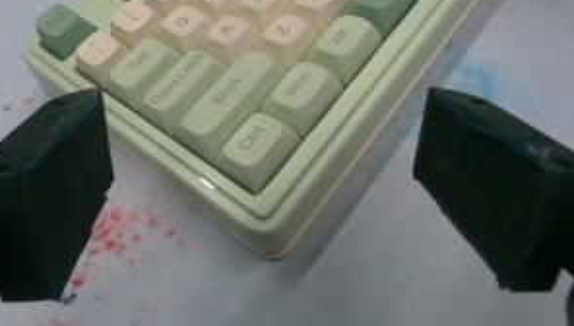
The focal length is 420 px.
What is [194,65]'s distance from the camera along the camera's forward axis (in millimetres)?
143

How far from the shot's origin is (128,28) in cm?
15.3

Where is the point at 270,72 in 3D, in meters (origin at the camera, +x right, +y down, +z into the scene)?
(-0.006, -0.030, 0.138)

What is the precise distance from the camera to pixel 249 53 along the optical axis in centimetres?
14.2

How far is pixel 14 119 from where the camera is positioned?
0.621 ft

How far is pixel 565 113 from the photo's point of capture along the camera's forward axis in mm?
145

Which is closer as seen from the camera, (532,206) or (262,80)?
(532,206)

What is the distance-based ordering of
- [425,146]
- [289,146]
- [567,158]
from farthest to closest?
[289,146] > [425,146] > [567,158]

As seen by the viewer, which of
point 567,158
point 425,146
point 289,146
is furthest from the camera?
point 289,146

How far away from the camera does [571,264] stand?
0.077 m

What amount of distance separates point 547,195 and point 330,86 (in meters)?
0.073

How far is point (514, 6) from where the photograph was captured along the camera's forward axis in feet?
0.557

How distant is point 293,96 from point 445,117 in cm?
4.9

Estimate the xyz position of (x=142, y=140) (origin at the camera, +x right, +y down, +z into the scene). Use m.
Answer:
(-0.050, -0.008, 0.140)

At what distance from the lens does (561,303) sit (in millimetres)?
119

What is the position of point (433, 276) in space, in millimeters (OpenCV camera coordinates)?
(42, 32, 127)

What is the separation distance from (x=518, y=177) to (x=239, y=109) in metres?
0.080

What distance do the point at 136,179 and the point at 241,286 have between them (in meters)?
0.061

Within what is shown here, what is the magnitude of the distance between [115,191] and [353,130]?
0.308ft

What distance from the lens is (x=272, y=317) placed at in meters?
0.129

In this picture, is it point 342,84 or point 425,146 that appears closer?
point 425,146

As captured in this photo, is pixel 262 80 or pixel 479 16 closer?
pixel 262 80
